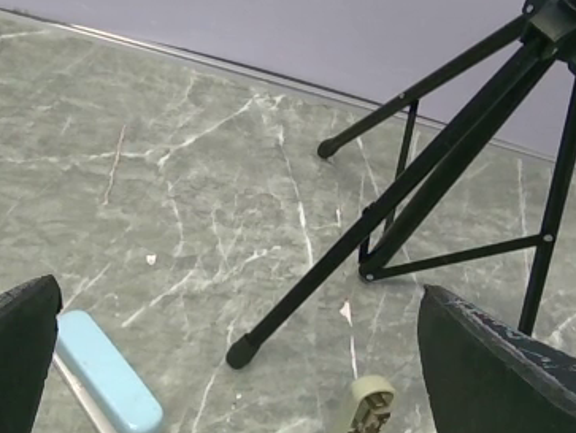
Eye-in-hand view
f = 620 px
Which of the spot at (441, 270) and the spot at (149, 289) is at the front, depth-wise? Answer in a sentence. The spot at (149, 289) is closest.
What's the camera's distance to the spot at (430, 389)? Report lengths in cm. Tell me briefly. 13.8 centimeters from the camera.
Give me the direct distance from the spot at (467, 270) to the spot at (216, 145). Report lengths in cm. Tell me briefly. approx 28.8 centimeters
Camera distance of the spot at (157, 241)? Report lengths in cm. Answer in a sentence. The camera is 52.7 centimeters from the spot at (157, 241).
For this image, determine the depth of the spot at (216, 145). Report lengths in cm. Tell me briefly. Roughly 63.1 centimeters from the viewpoint.
